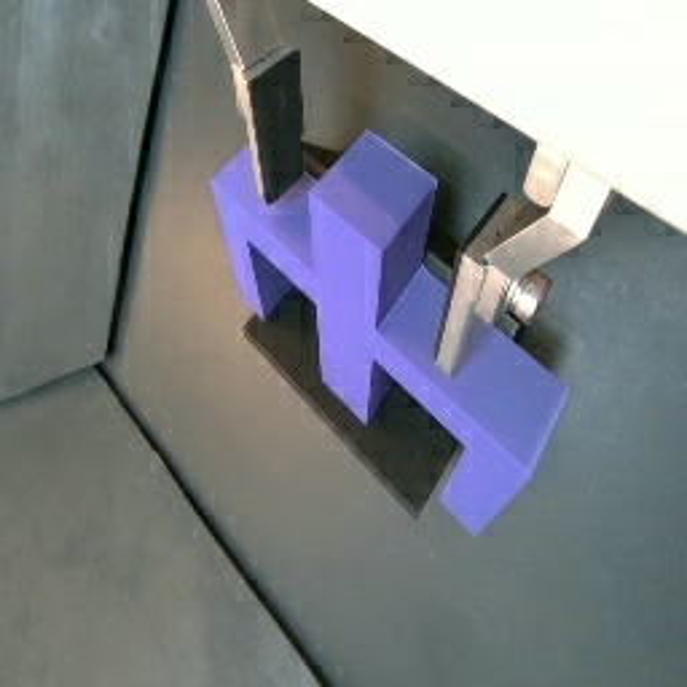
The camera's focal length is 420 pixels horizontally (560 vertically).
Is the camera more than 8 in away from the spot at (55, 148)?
yes
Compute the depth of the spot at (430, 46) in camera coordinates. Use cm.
The spot at (430, 46) sits about 7.3 cm away.
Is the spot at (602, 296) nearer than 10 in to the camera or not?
yes
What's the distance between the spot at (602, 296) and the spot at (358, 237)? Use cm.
Somewhere around 11.8 cm.
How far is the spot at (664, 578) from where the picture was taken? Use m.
Depth: 0.180 m.
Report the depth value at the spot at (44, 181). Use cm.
It's 29.9 cm away.
